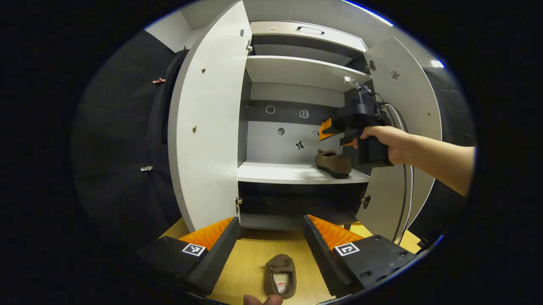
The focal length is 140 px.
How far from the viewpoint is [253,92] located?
604mm

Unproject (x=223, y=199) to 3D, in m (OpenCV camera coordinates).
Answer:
(-0.106, 0.116, 0.271)

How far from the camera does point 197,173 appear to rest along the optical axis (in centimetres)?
17.1

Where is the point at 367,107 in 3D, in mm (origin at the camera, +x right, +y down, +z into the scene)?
(170, -93, 183)

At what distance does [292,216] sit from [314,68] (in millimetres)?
647

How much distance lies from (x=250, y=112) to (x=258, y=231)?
624mm

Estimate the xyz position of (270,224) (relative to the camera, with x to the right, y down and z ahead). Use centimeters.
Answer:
(-0.3, 28.0, 40.9)

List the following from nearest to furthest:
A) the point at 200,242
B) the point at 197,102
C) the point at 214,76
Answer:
the point at 200,242 → the point at 197,102 → the point at 214,76

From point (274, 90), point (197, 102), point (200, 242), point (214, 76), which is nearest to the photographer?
point (200, 242)

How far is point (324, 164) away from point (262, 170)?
8.90 inches

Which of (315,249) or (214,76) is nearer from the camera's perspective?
(315,249)

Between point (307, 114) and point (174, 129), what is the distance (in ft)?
2.006

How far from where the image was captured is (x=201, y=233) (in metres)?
0.093

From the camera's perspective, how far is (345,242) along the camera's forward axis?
7.3 centimetres

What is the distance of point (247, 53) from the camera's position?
0.338 meters

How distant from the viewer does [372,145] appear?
0.201 m

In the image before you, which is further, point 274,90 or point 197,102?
point 274,90

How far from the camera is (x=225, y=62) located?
200 mm

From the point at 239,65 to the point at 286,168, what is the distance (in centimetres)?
43.9

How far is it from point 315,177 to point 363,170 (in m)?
0.227

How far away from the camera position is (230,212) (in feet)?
1.021

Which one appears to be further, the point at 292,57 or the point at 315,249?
the point at 292,57

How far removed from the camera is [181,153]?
13.3cm
